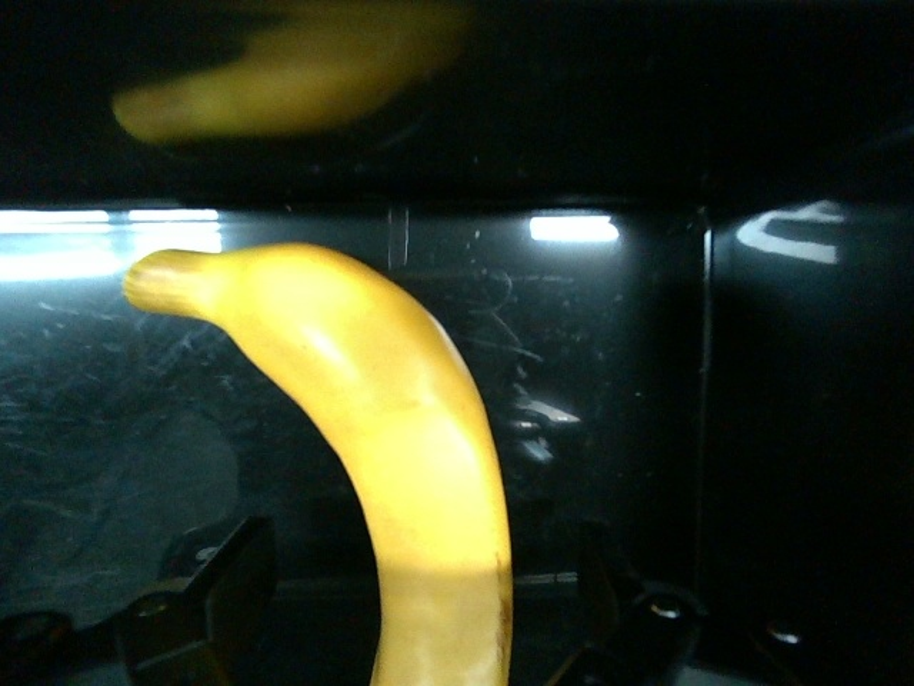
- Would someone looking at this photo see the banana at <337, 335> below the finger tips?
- No
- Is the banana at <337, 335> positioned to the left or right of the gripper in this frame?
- Left
